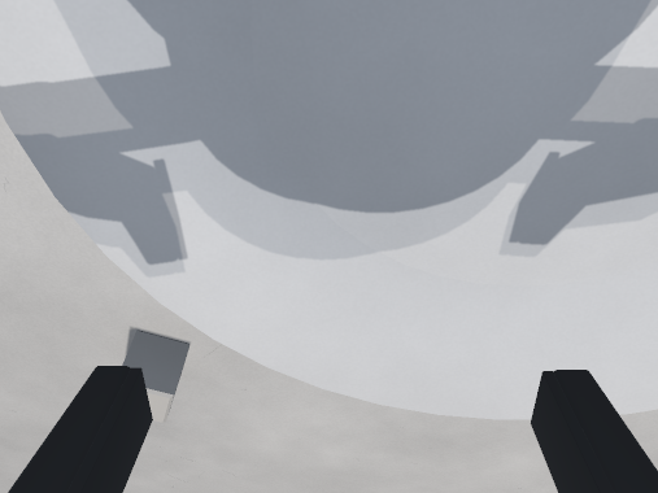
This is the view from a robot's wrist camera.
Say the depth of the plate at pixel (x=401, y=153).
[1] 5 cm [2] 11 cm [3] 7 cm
2
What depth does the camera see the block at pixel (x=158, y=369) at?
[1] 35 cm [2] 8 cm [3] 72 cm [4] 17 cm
4
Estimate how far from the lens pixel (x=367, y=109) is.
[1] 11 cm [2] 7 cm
1
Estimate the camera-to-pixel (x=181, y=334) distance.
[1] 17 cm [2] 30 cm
1
